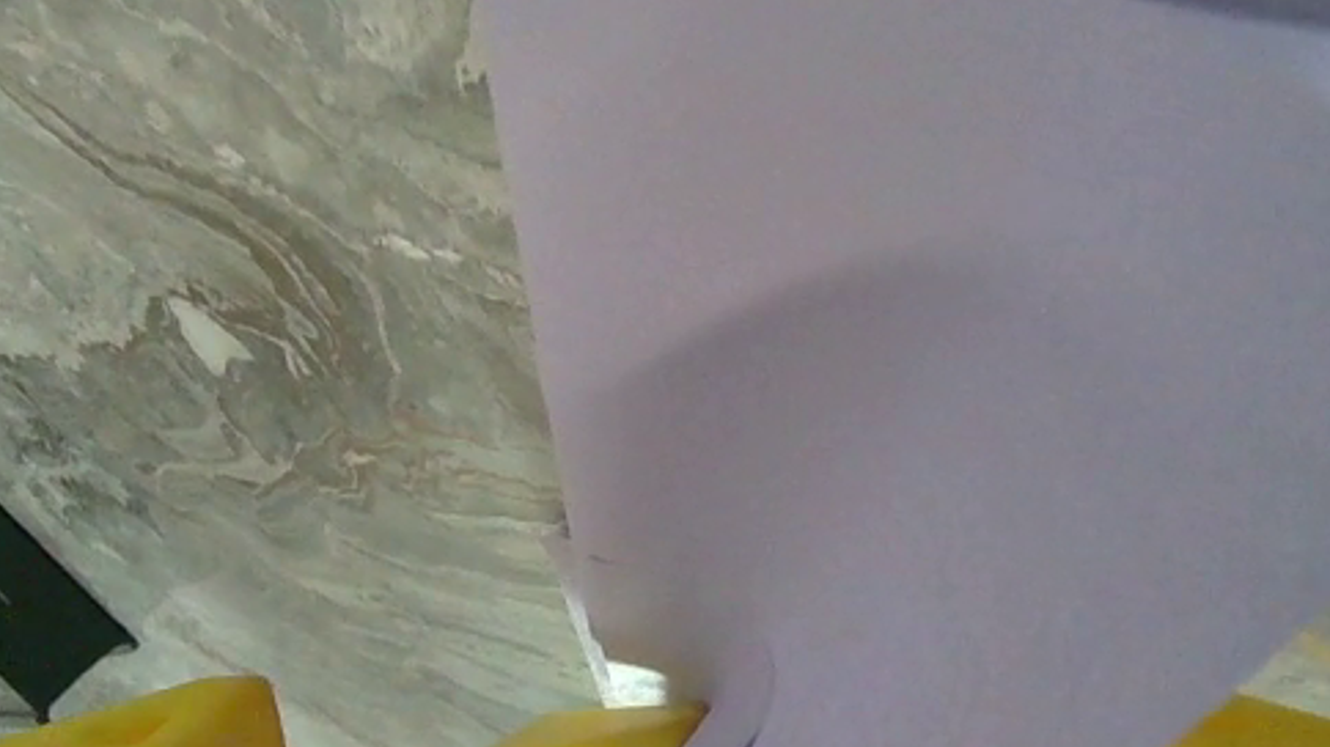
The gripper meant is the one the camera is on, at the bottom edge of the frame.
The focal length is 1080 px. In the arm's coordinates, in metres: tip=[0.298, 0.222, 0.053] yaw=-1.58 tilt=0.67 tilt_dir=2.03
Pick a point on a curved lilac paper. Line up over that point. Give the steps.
Curved lilac paper: at (1012, 372)
Going straight down, the gripper lands at: (847, 476)
Error right in the picture ≈ 0.013 m
Error up in the picture ≈ 0.022 m
Picture right, in the arm's axes = (cos(yaw), sin(yaw)) = (cos(-1.58), sin(-1.58)) = (-0.009, -1.000)
Picture up, in the arm's axes = (-sin(yaw), cos(yaw)) = (1.000, -0.009)
Move = error right × picture right + error up × picture up = 0.013 × (-0.009, -1.000) + 0.022 × (1.000, -0.009) = (0.022, -0.013) m
Target = tip + move = (0.298, 0.222) + (0.022, -0.013) = (0.320, 0.209) m
Length of the move = √(0.022² + (-0.013)²) = 0.026 m
Lined up before moving (within 0.02 m)? 0.026 ≥ 0.02, so no
